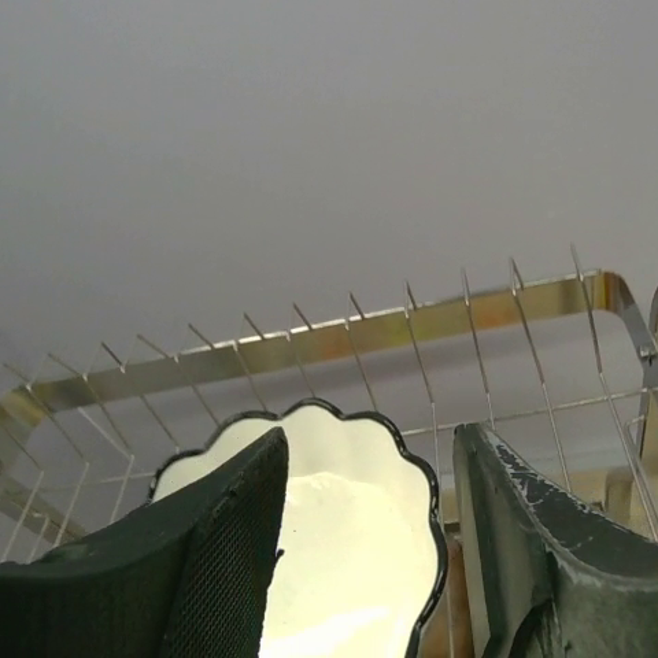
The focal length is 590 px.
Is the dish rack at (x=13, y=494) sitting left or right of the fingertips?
Left
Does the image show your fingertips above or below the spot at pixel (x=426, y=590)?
Above
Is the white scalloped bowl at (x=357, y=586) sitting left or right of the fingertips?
Left
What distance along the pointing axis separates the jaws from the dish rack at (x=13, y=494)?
Approximately 81 mm
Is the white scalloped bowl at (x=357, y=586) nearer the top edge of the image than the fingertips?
No
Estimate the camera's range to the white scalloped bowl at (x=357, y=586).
Approximately 225 mm
